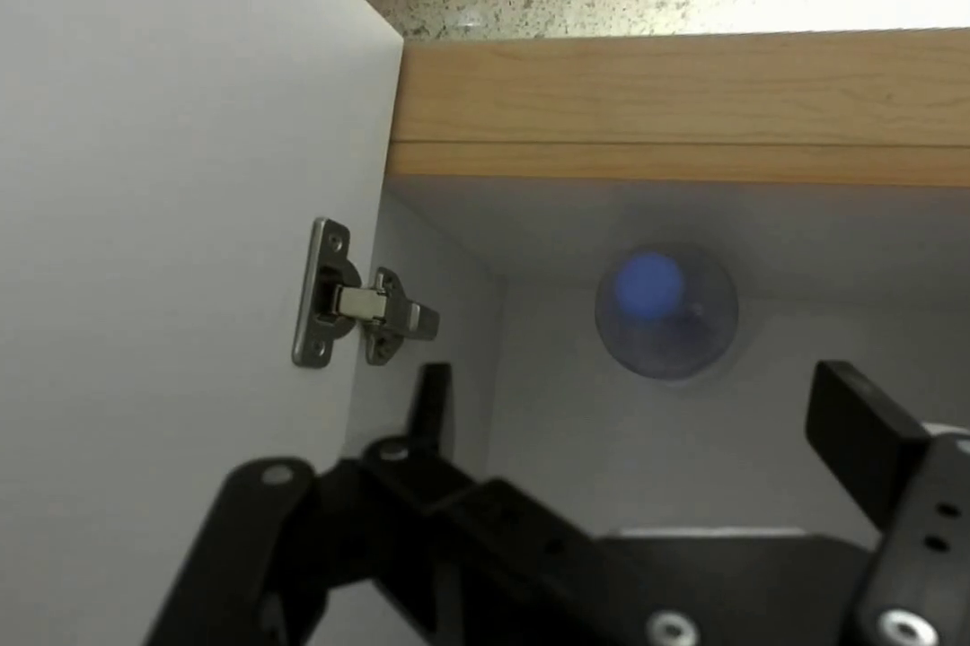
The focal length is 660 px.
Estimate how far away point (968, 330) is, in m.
0.494
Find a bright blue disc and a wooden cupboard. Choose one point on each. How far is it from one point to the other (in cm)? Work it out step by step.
Bright blue disc: pixel (648, 284), depth ≈ 29.7 cm
Wooden cupboard: pixel (733, 104), depth ≈ 28.2 cm
Gap across the image ≈ 8.3 cm
Depth gap = 29.7 − 28.2 = 1.5 cm
Total distance = √(gap across the image² + depth gap²) = √(8.3² + 1.5²) = 8.4 cm
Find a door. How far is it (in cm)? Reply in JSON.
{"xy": [132, 225], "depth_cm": 19.0}
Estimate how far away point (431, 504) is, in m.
0.095
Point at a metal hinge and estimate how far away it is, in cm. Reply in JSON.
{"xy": [359, 305], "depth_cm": 29.1}
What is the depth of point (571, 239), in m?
0.401
